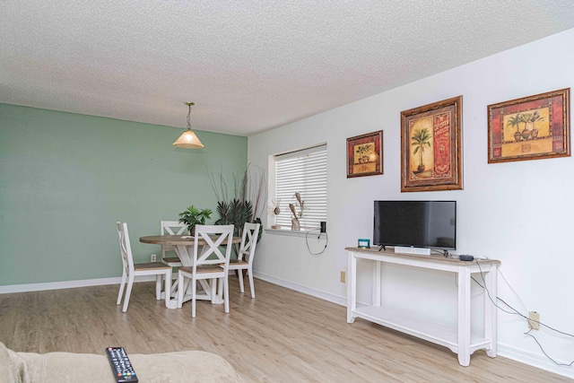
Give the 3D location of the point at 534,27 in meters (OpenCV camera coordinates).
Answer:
(1.74, -1.15, 2.67)

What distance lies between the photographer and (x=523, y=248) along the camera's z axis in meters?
2.90

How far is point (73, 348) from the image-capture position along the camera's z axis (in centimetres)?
296

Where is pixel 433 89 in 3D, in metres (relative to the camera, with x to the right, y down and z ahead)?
(1.40, -0.98, 3.63)

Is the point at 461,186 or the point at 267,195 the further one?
the point at 267,195

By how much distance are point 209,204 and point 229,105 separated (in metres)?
2.21

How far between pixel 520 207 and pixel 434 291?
1.06m

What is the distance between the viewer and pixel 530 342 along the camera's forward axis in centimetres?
282

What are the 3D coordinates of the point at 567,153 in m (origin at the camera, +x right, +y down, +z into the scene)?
(1.97, -0.27, 2.67)

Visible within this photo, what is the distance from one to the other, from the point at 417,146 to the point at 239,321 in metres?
2.47

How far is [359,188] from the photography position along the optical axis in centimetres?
444

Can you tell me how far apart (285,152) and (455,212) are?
322 centimetres

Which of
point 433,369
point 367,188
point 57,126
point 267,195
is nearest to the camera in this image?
point 433,369

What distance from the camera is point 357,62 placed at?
3355 mm

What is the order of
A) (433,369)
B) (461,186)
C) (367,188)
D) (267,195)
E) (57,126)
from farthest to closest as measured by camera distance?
(267,195)
(57,126)
(367,188)
(461,186)
(433,369)

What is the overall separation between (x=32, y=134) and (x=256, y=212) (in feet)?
11.2

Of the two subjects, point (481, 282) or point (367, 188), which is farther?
point (367, 188)

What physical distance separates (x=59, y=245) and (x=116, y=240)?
720mm

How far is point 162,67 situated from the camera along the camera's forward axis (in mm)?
3564

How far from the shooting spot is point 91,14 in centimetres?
263

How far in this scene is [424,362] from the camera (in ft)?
9.23

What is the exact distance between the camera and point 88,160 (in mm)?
5504

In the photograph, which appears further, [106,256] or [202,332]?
[106,256]
